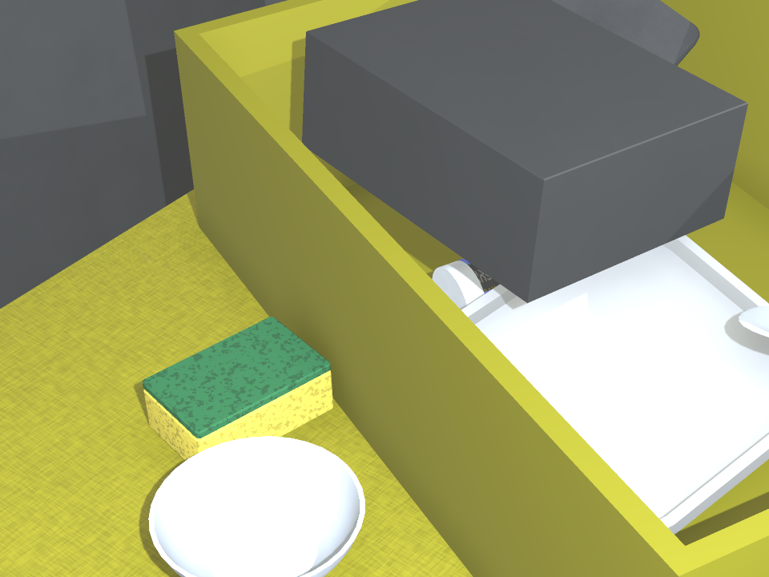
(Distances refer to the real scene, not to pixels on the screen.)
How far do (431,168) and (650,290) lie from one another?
172 mm

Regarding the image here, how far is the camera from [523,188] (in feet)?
3.156

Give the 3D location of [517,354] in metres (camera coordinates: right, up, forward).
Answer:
(0.086, -0.043, 1.034)

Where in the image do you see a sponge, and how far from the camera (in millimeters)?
[239,389], 1025 millimeters

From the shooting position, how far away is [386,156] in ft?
3.491

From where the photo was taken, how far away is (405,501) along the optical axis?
0.996 m

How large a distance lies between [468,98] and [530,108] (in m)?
0.040

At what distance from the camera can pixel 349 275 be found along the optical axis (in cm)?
97.3

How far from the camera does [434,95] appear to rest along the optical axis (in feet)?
3.361

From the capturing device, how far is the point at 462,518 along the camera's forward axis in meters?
0.929

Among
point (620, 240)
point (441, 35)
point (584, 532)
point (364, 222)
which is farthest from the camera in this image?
point (441, 35)

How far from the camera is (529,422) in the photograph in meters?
0.805

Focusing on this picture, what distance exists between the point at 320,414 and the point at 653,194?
0.260 meters

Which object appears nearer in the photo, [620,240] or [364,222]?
[364,222]

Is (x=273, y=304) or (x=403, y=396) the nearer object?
(x=403, y=396)

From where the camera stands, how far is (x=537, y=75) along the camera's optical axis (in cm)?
105.7

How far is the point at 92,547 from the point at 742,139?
1.929 ft

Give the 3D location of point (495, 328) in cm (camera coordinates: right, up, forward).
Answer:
(7.2, -2.6, 104.6)
